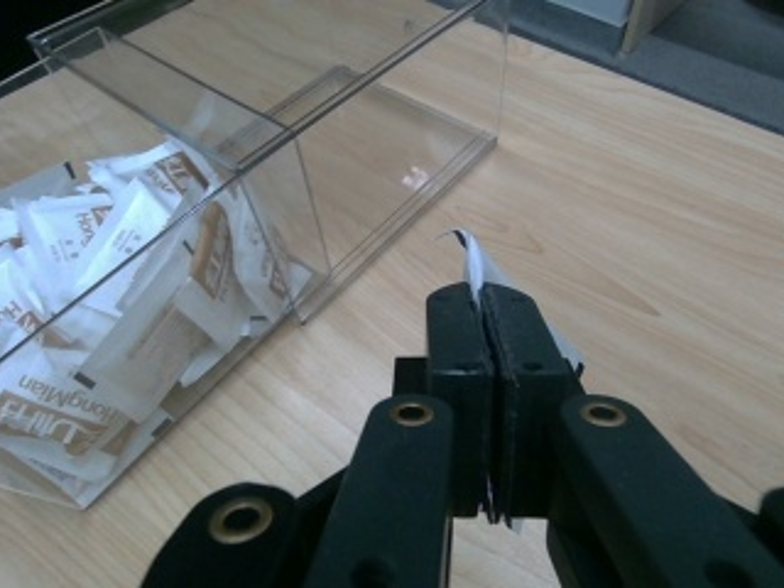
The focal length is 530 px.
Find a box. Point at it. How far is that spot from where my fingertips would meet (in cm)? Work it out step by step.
Where the fingertips would meet: at (472, 324), depth ~ 11.2 cm
Box: at (184, 177), depth ~ 27.9 cm
Ahead = object depth - fingertip depth = 27.9 - 11.2 = 16.7 cm
Right of the fingertips ~ -13.8 cm
Down from the fingertips ~ -6.7 cm
Straight-line distance = sqrt(ahead**2 + right**2 + down**2) = sqrt(16.7**2 + (-13.8)**2 + (-6.7)**2) = 22.7 cm
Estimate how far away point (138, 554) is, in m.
0.223
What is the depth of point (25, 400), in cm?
20.0
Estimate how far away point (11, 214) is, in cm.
25.7
